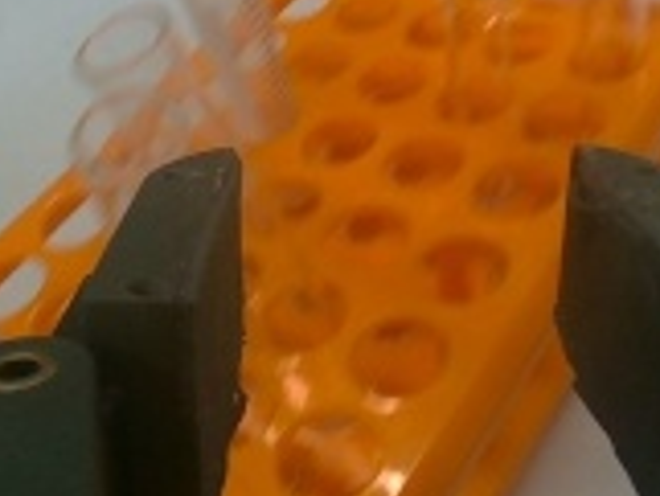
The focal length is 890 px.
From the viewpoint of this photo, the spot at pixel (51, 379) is 2.8 inches away.
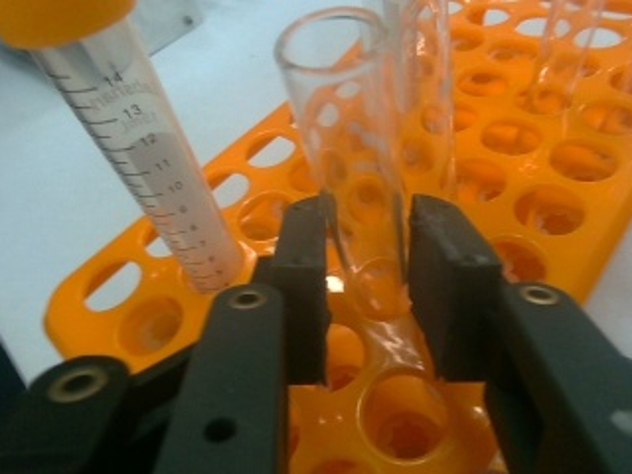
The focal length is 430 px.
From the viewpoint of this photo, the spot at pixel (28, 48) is 2.6 inches away.
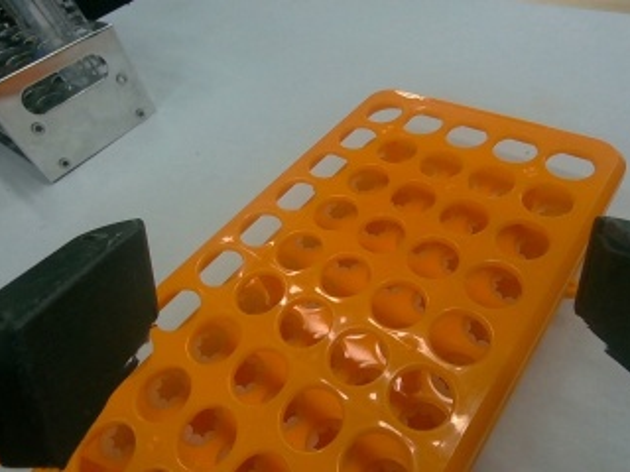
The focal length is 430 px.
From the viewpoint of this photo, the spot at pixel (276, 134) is 12.1 inches away.
